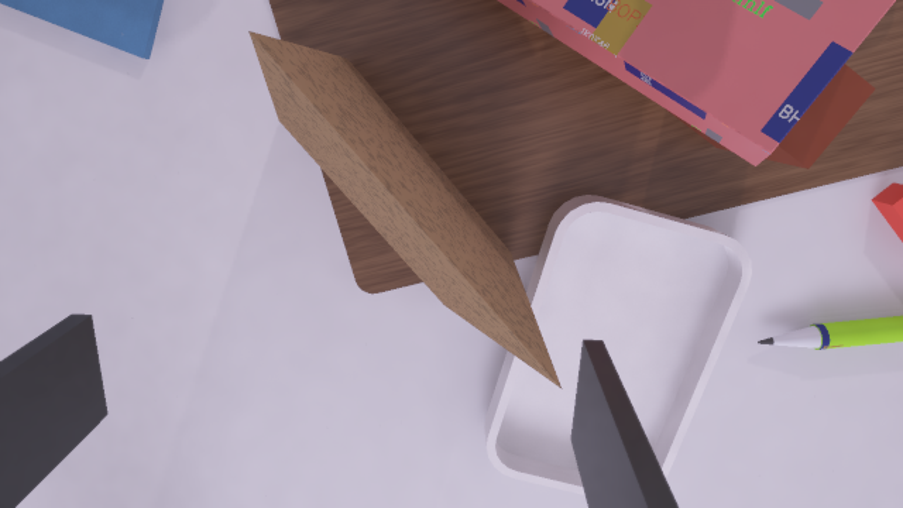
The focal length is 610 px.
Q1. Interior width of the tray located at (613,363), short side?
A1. about 111 mm

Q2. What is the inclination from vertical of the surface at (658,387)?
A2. about 90 degrees

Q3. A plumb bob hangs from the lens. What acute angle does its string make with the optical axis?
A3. about 15 degrees

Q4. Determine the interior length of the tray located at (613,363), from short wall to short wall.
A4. about 180 mm

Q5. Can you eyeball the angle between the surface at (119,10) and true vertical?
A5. about 90 degrees

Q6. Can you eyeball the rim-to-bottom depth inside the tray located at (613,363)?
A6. about 19 mm

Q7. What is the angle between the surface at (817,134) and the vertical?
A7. about 90 degrees

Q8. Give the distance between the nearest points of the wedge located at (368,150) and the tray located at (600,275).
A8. about 18 mm

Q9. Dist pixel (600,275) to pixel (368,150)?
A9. about 217 mm

